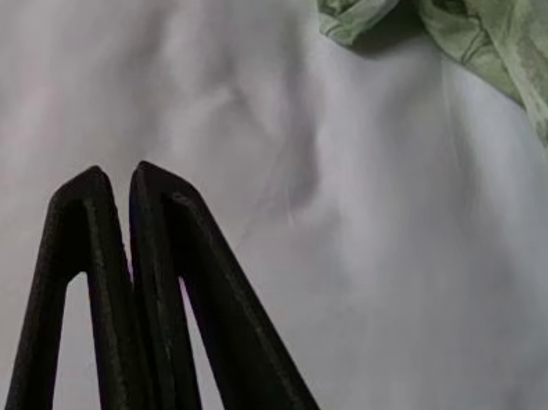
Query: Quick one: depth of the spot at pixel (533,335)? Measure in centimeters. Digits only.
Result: 33.9
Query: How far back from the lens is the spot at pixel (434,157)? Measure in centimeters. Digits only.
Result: 38.4
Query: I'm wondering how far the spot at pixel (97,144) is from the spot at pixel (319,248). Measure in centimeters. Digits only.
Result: 9.3
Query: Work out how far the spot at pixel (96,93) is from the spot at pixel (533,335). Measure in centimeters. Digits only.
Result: 18.5
